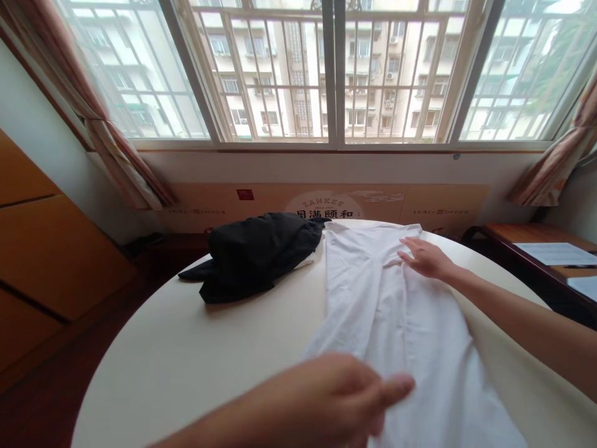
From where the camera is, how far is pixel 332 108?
1.113m

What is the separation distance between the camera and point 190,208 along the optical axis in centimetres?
167.1

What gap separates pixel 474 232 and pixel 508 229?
192 millimetres

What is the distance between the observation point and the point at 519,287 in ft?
1.097

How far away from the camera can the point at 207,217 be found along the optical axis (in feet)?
5.657

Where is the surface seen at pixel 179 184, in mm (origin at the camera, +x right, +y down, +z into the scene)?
(-789, -358, 1595)

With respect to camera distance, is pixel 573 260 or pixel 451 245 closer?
pixel 451 245

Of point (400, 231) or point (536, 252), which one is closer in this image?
point (400, 231)

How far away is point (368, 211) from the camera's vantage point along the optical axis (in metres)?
1.432

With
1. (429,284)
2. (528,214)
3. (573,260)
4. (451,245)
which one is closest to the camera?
(429,284)

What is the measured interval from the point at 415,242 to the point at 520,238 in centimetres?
109.8

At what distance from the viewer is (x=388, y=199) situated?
1337 millimetres

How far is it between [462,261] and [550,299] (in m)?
0.885

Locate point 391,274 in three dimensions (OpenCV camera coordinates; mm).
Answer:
(213, 155, 422)

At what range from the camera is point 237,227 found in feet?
1.569

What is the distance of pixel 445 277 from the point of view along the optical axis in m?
0.322

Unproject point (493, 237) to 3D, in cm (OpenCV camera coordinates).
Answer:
(117.8, 10.6, 97.8)

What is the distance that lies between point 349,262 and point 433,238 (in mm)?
330

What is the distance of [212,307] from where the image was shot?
426mm

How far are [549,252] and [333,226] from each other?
1.154 metres

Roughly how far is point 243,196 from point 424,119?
1.615 meters

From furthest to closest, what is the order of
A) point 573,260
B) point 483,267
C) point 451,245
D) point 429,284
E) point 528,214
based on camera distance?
point 528,214 → point 573,260 → point 451,245 → point 483,267 → point 429,284
